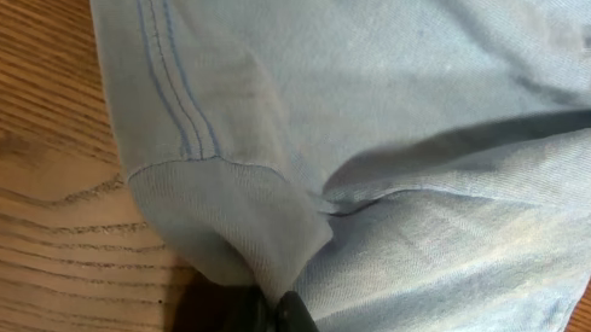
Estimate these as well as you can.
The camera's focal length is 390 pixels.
range to the spot at (426, 126): 0.155 metres
the spot at (587, 203)-the spot at (302, 156) closer to camera: The spot at (302, 156)
the spot at (395, 181) distance from lens: 0.156 metres
viewer distance to the spot at (567, 81): 0.156 metres
